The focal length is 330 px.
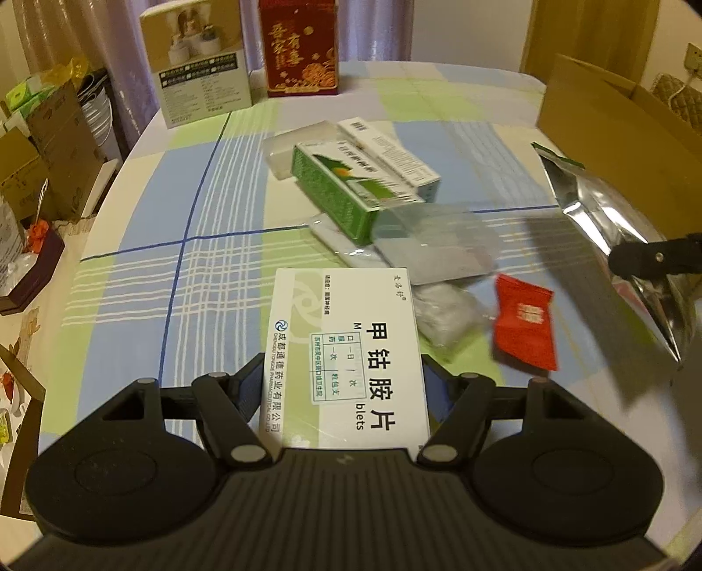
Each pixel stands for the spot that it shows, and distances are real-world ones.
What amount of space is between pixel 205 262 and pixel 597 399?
0.310m

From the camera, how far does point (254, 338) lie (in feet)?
0.668

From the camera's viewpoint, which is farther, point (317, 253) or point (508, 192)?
point (508, 192)

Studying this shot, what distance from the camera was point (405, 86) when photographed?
45.4 cm

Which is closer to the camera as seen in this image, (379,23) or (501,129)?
(501,129)

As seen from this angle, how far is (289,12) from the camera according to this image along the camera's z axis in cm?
31.8

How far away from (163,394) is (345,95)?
0.461 metres

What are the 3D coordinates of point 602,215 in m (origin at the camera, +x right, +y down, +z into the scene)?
(0.162, -0.041, 0.156)

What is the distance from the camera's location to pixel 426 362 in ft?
0.441

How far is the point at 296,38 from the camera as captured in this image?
35.1cm

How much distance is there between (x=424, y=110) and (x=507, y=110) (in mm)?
151

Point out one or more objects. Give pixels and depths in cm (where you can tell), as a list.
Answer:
- clear lidded case [282, 155]
- white product carton [202, 66]: 33.4 cm
- worktop [154, 272]: 23.6 cm
- dark red gift box [299, 48]: 36.4 cm
- clear plastic tray [435, 233]
- white medicine box [347, 356]: 13.7 cm

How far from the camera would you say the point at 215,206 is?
0.925 ft

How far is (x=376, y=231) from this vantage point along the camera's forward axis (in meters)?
0.225

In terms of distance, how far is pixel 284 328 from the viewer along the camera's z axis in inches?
5.73

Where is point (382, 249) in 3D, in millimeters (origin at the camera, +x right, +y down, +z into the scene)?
(26, -21, 223)

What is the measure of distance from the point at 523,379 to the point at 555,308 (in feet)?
0.233

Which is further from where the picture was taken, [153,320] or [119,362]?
[153,320]
